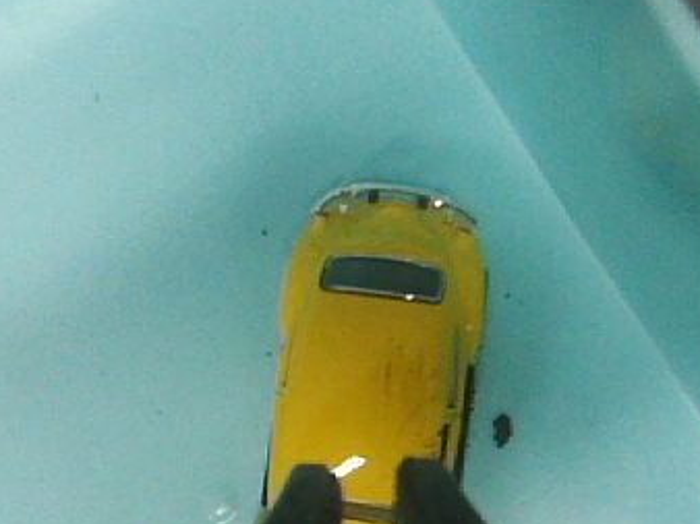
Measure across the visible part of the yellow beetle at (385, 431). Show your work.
Real size ≈ 3.9 cm
Edge pixels: (274, 420), (461, 439)
Apparent size = √((461 - 274)² + (439 - 420)²) = 188 px
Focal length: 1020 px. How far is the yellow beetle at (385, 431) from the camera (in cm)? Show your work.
Distance = focal length × real size / apparent size = 1020 × 3.9 / 188 = 21.2 cm
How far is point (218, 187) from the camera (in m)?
0.250
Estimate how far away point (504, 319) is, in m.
0.242
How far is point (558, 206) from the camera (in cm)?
24.3
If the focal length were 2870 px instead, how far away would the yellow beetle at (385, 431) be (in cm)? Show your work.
Distance = focal length × real size / apparent size = 2870 × 3.9 / 188 = 59.5 cm
